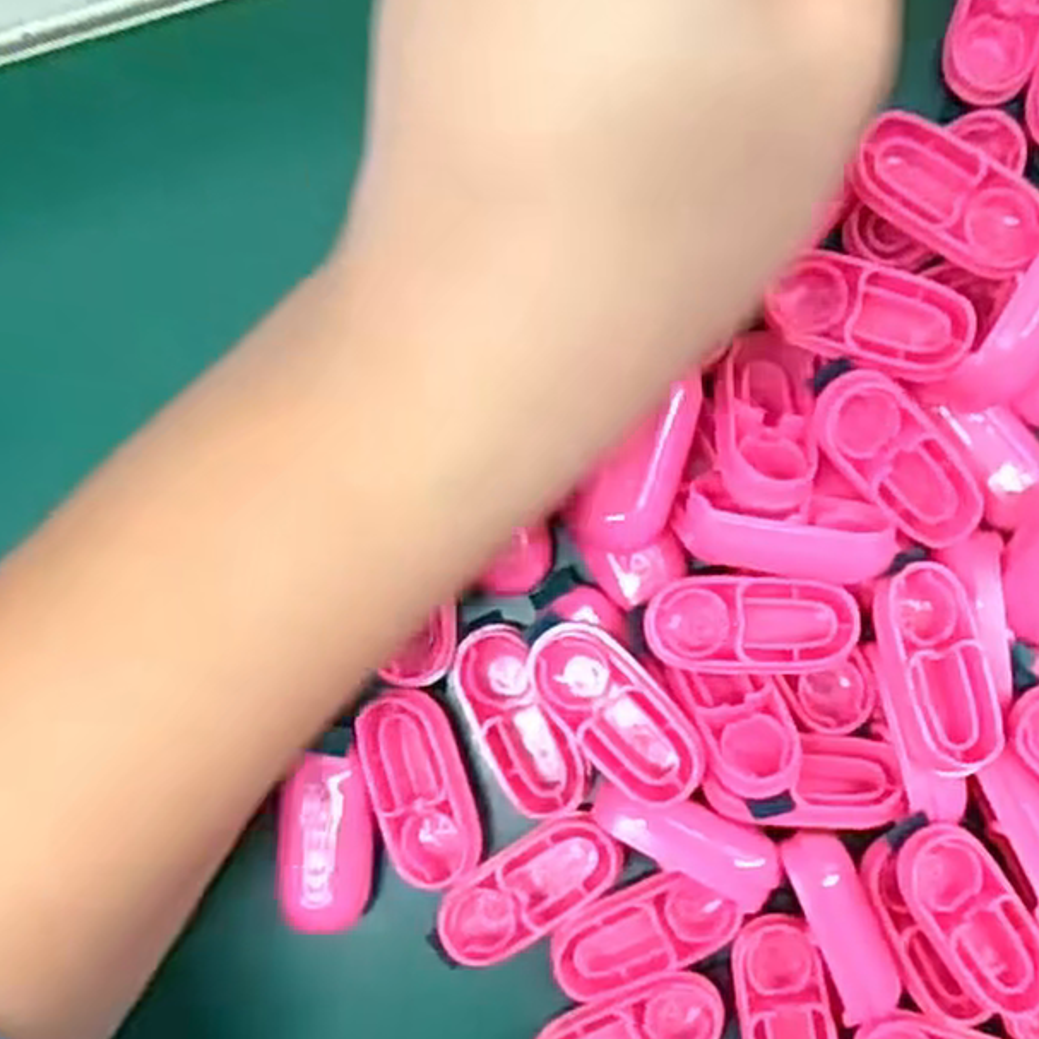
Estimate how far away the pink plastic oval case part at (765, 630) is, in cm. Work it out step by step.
Opposite edges: (643, 622), (861, 628)
True span ≈ 3.5 cm
Apparent span = √((861 − 643)² + (628 − 622)²) = 218 px
Focal length ≈ 1240 px
Depth = focal length × true span / apparent span = 1240 × 3.5 / 218 = 19.9 cm
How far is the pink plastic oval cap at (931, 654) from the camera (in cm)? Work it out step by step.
Opposite edges: (905, 564), (971, 774)
True span ≈ 3.6 cm
Apparent span = √((971 − 905)² + (774 − 564)²) = 220 px
Depth = focal length × true span / apparent span = 1240 × 3.6 / 220 = 20.3 cm
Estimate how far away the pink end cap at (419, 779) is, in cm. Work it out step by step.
Opposite edges: (387, 690), (450, 890)
True span ≈ 3.6 cm
Apparent span = √((450 − 387)² + (890 − 690)²) = 210 px
Depth = focal length × true span / apparent span = 1240 × 3.6 / 210 = 21.3 cm
